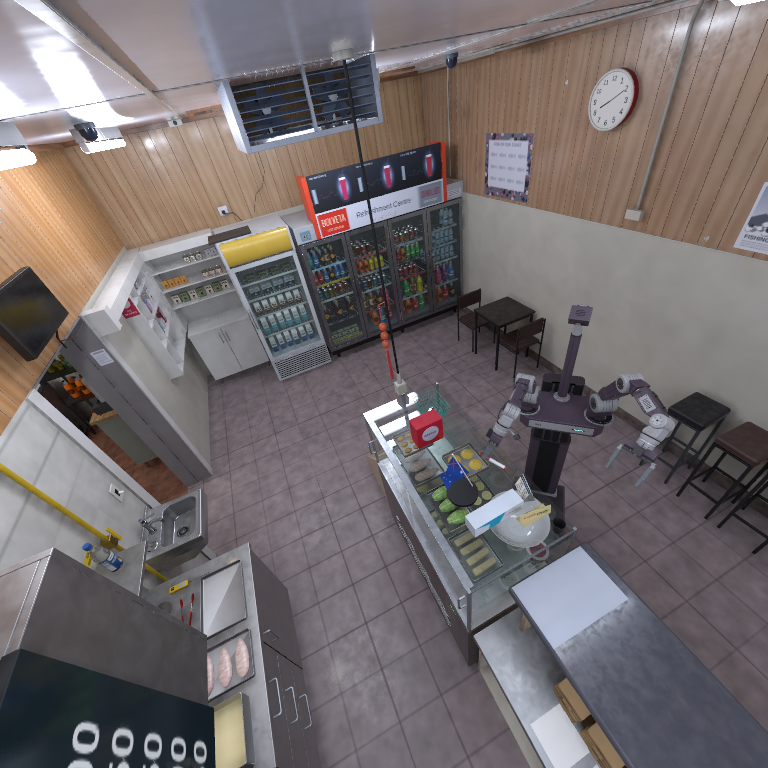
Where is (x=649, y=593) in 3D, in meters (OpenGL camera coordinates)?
(1.844, -1.455, -2.378)

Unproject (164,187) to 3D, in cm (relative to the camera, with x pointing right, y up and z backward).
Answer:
(-253.2, 226.7, -395.0)

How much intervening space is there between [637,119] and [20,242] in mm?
4251

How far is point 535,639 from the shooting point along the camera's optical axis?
1581mm

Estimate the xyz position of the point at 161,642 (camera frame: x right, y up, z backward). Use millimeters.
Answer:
(-452, -526, -696)

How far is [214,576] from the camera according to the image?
204.0 cm

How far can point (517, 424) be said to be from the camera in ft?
12.07

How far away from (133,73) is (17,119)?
803 mm

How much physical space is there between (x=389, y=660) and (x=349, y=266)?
3979 mm

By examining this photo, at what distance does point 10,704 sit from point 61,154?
4.86 meters

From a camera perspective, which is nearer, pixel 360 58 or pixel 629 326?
pixel 360 58

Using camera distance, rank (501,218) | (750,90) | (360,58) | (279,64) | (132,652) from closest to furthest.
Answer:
(132,652) < (279,64) < (360,58) < (750,90) < (501,218)

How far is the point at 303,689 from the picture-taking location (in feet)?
6.96

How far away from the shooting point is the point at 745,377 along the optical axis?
240.1cm

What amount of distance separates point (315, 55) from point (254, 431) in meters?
3.76

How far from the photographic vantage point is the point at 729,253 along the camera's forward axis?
222.4 centimetres

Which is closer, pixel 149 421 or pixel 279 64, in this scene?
pixel 279 64

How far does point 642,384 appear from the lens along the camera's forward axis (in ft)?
4.90

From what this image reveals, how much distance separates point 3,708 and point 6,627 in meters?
0.12

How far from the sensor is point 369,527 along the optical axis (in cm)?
306.9

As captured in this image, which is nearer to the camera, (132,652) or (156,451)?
(132,652)

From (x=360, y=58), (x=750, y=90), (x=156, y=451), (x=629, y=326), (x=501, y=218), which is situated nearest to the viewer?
(x=360, y=58)

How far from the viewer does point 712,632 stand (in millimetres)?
2174
